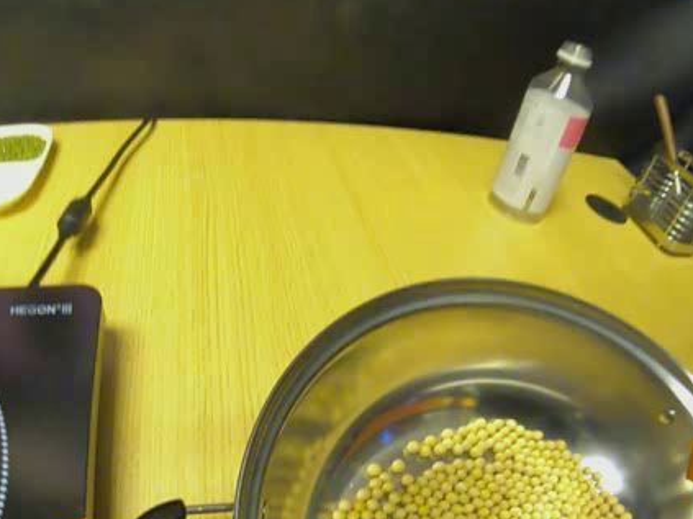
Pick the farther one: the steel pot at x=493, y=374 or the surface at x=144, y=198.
surface at x=144, y=198
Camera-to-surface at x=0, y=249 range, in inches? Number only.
12.1
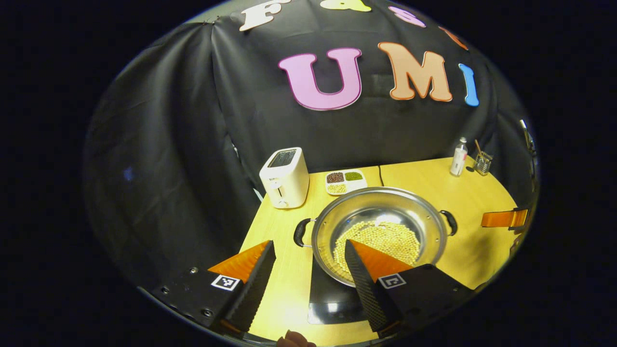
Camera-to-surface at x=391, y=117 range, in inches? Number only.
19.8
